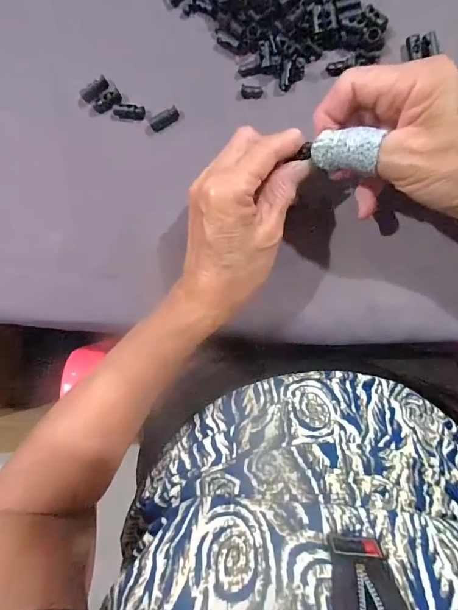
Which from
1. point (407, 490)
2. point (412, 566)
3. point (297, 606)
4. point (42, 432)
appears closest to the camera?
point (297, 606)

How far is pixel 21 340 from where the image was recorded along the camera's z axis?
2.635 ft

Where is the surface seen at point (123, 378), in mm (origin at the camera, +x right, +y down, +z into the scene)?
(-74, 51, 260)

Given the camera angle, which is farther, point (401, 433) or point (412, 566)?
point (401, 433)

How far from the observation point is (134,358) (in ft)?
0.851

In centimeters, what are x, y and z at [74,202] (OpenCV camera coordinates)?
(-23.3, -15.5, 56.3)

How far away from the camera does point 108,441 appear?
26.5 cm

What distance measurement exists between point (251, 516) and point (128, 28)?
682mm

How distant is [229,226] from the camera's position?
221 mm

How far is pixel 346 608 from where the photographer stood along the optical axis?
170mm

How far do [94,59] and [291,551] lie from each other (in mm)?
664

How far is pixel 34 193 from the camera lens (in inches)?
20.27

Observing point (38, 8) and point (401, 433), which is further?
point (38, 8)

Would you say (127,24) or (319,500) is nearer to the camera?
(319,500)

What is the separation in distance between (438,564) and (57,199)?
575 mm

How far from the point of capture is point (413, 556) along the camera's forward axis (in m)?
0.197

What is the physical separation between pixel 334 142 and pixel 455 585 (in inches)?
9.62

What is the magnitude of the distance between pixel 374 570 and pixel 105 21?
2.358 feet

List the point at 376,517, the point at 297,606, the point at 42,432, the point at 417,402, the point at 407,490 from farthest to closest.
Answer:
1. the point at 417,402
2. the point at 42,432
3. the point at 407,490
4. the point at 376,517
5. the point at 297,606

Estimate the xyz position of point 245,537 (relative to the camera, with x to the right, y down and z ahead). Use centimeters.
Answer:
(0.9, 12.5, 20.0)

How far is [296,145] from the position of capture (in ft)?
0.790

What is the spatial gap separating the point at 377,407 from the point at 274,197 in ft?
0.581

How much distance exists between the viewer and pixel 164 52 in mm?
619
